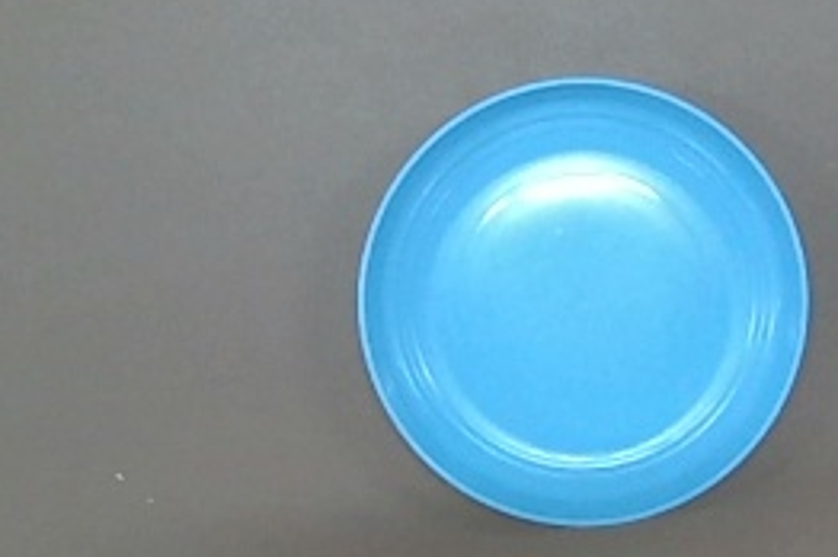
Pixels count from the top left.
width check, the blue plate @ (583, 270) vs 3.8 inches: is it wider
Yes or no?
yes
